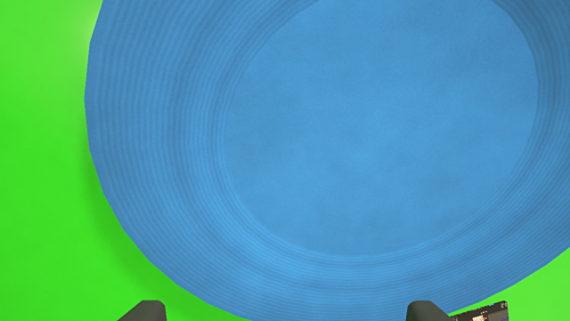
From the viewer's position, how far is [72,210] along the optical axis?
0.19m

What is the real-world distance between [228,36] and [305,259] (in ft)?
0.44

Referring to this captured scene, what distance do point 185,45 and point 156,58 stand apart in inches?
0.49

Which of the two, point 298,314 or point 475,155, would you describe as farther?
point 298,314

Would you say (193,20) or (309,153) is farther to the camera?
(309,153)

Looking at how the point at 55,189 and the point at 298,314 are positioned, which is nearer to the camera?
the point at 55,189

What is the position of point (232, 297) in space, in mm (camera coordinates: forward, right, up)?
(215, -31, -80)

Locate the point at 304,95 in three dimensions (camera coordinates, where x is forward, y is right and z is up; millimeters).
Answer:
(164, 9, 29)

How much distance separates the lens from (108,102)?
0.476 feet

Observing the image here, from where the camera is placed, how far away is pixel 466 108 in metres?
0.17

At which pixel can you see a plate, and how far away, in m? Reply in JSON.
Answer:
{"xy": [335, 148], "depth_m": 0.180}

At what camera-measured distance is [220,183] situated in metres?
0.18

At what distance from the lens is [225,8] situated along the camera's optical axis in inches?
5.36

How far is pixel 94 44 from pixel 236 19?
0.05 meters

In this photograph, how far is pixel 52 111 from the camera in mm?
163

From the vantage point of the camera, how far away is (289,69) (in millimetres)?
157

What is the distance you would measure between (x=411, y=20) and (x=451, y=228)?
4.95 inches

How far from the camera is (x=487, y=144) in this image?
0.609ft
